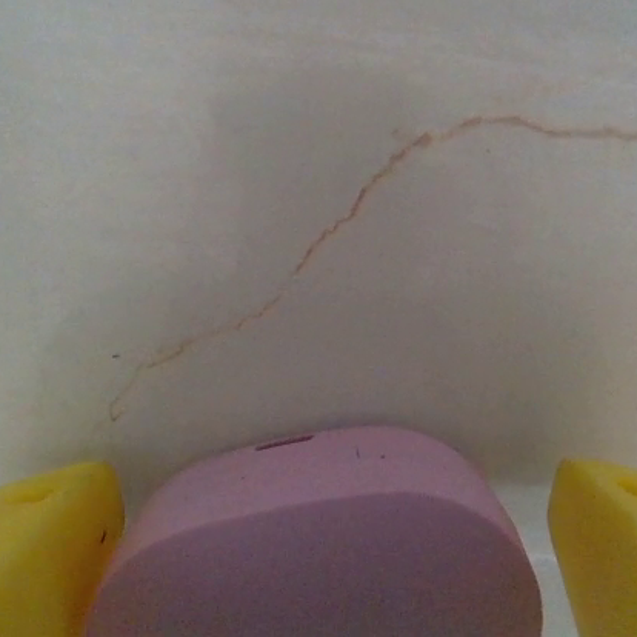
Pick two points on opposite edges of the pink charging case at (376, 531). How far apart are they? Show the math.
True size: about 4.9 cm
Opposite edges: (128, 531), (516, 531)
Apparent size = 516 - 128 = 388 px
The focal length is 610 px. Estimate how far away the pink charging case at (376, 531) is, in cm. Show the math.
Depth = focal length * true size / apparent size = 610 * 4.9 / 388 = 7.7 cm
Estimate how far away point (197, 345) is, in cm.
9.2
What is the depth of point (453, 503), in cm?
7.2
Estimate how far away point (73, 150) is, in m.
0.09
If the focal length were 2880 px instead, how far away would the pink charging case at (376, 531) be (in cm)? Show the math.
Depth = focal length * true size / apparent size = 2880 * 4.9 / 388 = 36.4 cm
